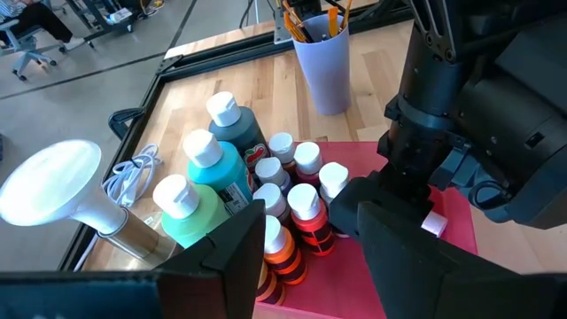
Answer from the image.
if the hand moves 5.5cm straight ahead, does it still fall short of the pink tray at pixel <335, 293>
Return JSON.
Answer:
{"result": true}
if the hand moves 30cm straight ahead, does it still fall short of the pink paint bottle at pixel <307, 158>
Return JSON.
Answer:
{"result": false}
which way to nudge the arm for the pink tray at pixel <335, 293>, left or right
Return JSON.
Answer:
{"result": "right"}
